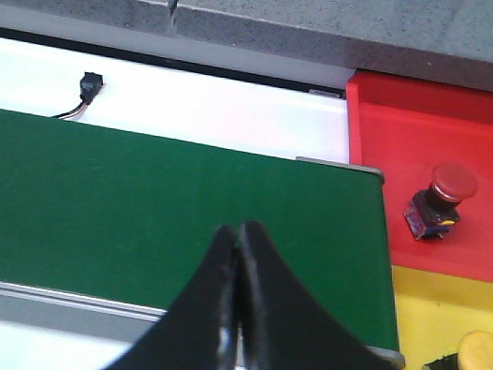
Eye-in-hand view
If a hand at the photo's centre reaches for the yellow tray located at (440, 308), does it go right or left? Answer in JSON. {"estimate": "right"}
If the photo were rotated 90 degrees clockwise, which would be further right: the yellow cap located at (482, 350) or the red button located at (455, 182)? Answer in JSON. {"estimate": "the red button"}
